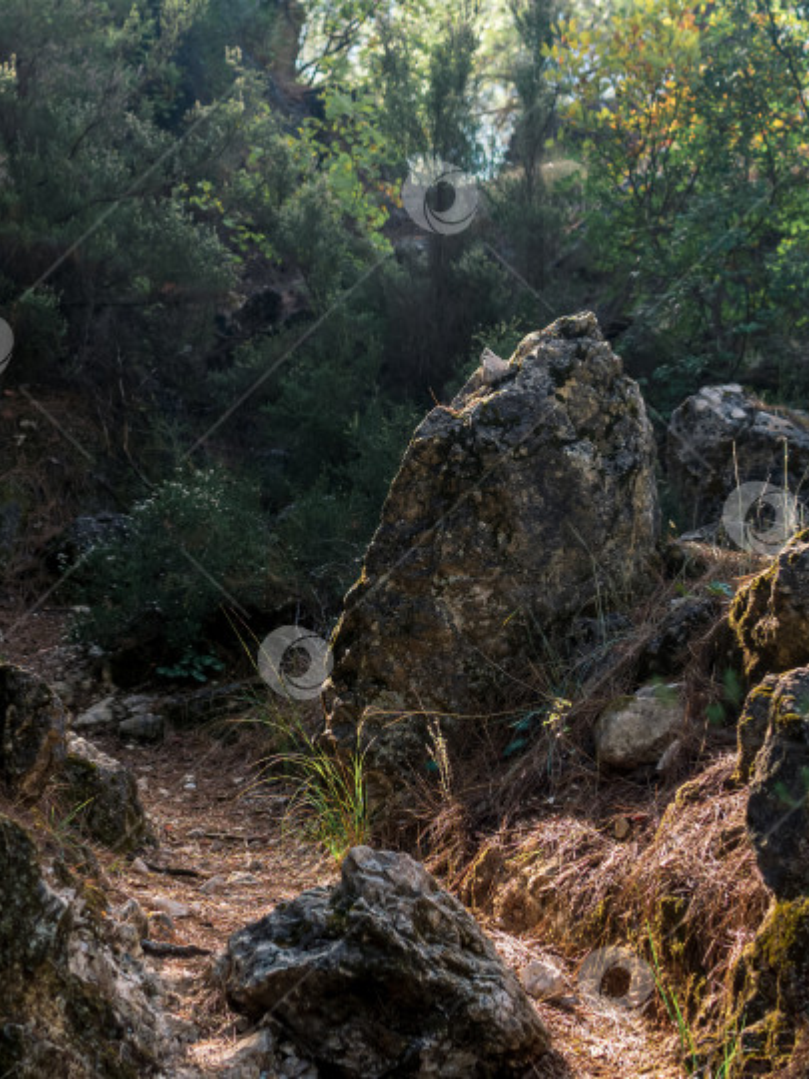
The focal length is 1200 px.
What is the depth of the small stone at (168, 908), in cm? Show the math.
Edges: (146, 900), (190, 915)
True size ≈ 15.5 cm
Apparent size = √((190 − 146)² + (915 − 900)²) = 46 px
Depth = focal length × true size ÷ apparent size = 1200 × 15.5 ÷ 46 = 404.3 cm
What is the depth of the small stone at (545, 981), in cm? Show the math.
Edges: (519, 981), (568, 981)
True size ≈ 14.3 cm
Apparent size = 568 − 519 = 49 px
Depth = focal length × true size ÷ apparent size = 1200 × 14.3 ÷ 49 = 350.2 cm
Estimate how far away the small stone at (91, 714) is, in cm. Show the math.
Edges: (73, 726), (116, 699)
True size ≈ 28.6 cm
Apparent size = √((116 − 73)² + (726 − 699)²) = 51 px
Depth = focal length × true size ÷ apparent size = 1200 × 28.6 ÷ 51 = 672.9 cm
